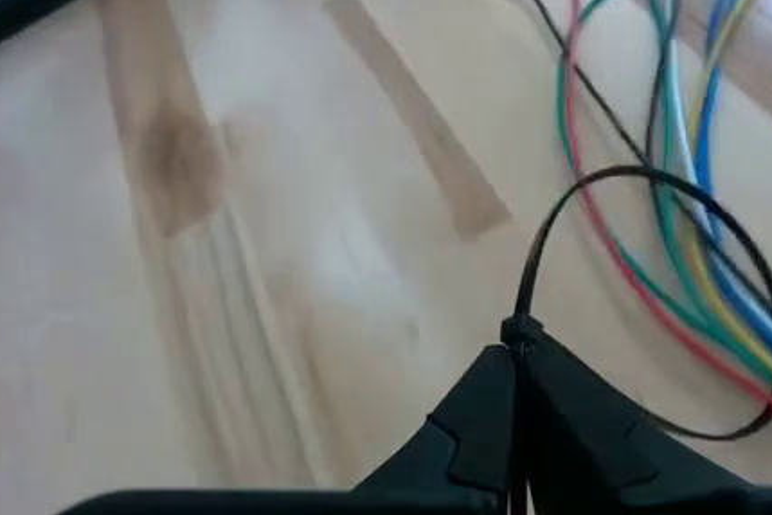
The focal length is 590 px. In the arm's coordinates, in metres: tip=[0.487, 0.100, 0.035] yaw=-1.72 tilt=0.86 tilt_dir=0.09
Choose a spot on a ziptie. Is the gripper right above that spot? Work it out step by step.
Ziptie: pixel (623, 296)
Spot straight below the gripper: (575, 447)
Offset right in the image: about 0.018 m
Offset up in the image: about 0.046 m
Image right, in the arm's axes = (cos(yaw), sin(yaw)) = (cos(-1.72), sin(-1.72)) = (-0.149, -0.989)
Image up, in the arm's axes = (-sin(yaw), cos(yaw)) = (0.989, -0.149)
Move = offset right * image right + offset up * image up = 0.018 * (-0.149, -0.989) + 0.046 * (0.989, -0.149) = (0.043, -0.025) m
Target = tip + move = (0.487, 0.100) + (0.043, -0.025) = (0.530, 0.075) m
Distance to move = sqrt(0.043^2 + (-0.025)^2) = 0.050 m
Lined up (within 0.02 m)? 0.050 >= 0.02, so no
